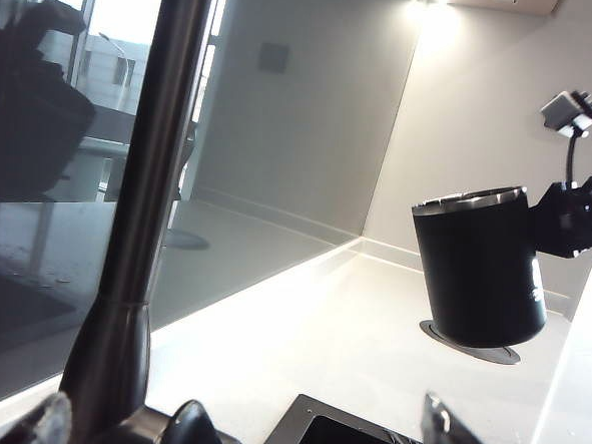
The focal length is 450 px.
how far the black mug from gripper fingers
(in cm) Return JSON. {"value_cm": 28.9}
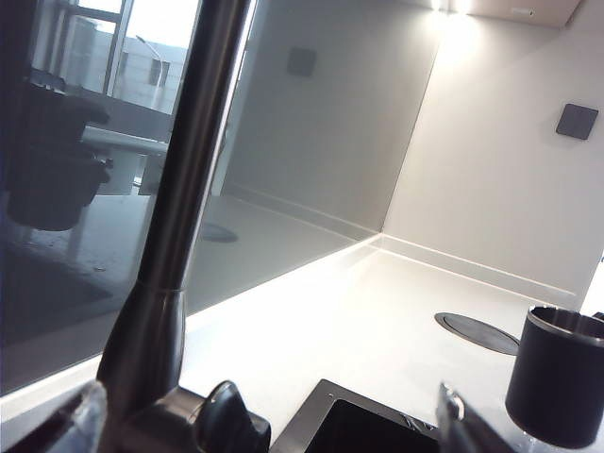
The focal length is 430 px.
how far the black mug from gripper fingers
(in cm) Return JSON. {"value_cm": 39.4}
